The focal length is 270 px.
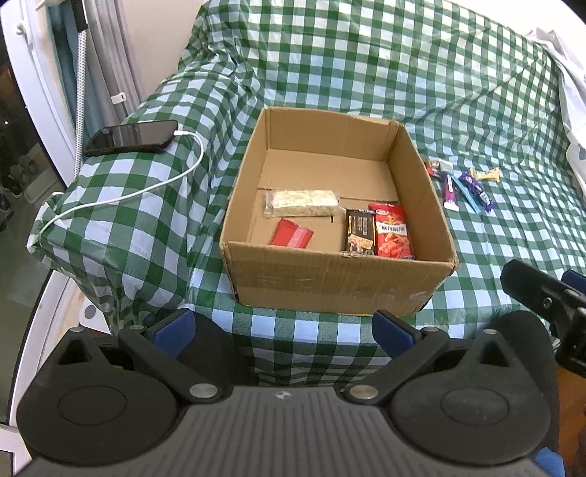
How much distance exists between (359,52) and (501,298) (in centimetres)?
65.6

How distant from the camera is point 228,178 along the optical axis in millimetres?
524

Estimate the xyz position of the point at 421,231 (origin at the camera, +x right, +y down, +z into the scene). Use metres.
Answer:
(0.199, -0.020, 0.365)

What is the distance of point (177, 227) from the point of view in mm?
361

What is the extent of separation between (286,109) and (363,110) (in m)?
0.27

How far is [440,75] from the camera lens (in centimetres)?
55.7

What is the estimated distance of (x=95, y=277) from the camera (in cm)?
27.0

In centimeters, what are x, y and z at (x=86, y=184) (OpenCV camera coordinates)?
(-26.7, -8.2, 28.9)

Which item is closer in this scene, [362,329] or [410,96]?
[362,329]

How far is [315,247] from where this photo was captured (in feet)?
1.30

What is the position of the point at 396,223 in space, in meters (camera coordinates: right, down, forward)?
(0.180, -0.035, 0.415)

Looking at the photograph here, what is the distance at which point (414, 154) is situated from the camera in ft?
1.32

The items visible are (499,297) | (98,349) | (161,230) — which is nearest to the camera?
(98,349)

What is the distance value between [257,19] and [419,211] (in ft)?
2.04

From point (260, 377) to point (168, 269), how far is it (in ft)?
0.77

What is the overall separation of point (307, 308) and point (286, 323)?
0.04 meters

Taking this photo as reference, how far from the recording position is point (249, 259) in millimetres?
287

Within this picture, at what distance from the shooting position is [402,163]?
0.45 meters

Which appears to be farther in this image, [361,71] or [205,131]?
[361,71]

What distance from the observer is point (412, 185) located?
0.41 metres

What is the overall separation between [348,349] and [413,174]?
294 mm

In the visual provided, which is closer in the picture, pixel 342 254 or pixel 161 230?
pixel 342 254

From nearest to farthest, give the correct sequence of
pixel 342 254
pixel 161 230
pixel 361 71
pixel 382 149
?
1. pixel 342 254
2. pixel 161 230
3. pixel 382 149
4. pixel 361 71
